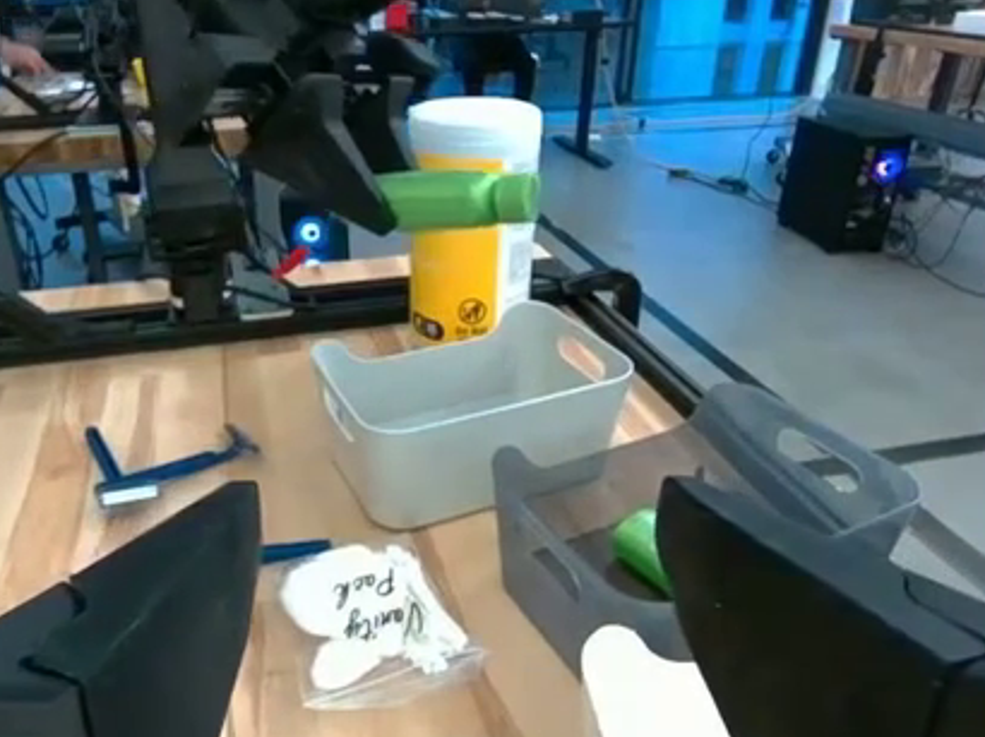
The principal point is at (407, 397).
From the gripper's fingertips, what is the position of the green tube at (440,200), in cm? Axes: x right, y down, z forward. [0.8, -11.1, 27.5]
